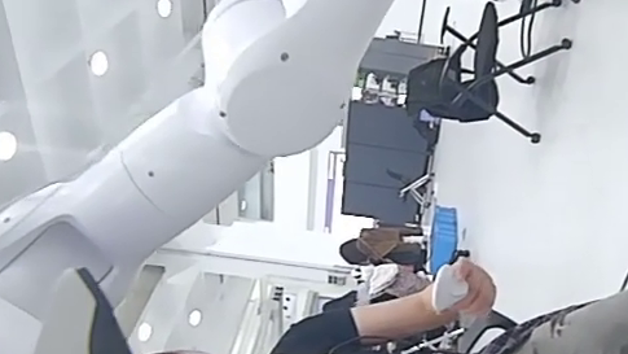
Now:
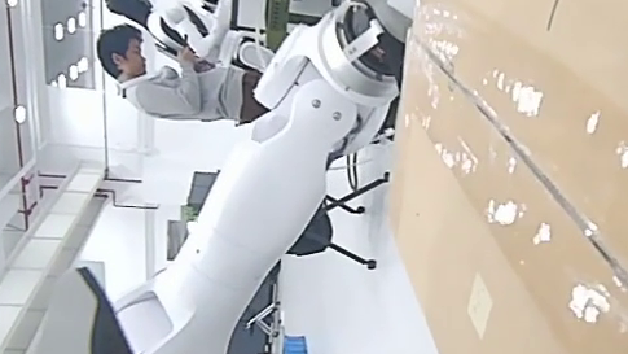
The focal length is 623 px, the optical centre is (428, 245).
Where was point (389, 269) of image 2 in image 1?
[553, 144]
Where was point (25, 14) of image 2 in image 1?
out of view
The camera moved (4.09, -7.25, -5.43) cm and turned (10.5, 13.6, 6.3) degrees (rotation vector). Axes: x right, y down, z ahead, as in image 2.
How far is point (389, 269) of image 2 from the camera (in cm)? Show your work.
Match in image 1: (553, 144)
Lens distortion: small
Corrected for the turn = (553, 144) rotated by (-10.5, -13.6, -6.3) degrees = (397, 255)
Parallax in y = 255 - 269 = -14 px
Pixels from centre = 255 - 245 = 10 px
Depth = (focal length · move down - pixels from centre · move ahead) / parallax = (623 · (-7.25) - 10 · (-5.43)) / (-14) = (-4516.75 - (-54.3)) / (-14) = -4462.45 / (-14) = 318.7 cm
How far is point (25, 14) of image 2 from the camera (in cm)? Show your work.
Match in image 1: out of view, so can't triangulate
Depth ≈ 617.0 cm
